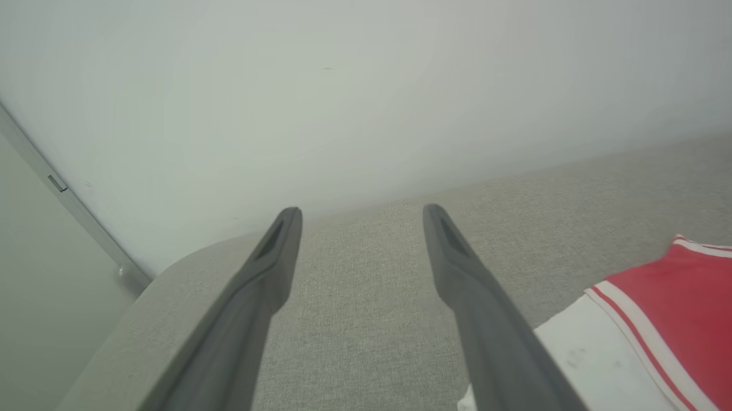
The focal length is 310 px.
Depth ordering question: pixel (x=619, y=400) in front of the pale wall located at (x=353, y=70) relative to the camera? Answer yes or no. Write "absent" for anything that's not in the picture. Yes
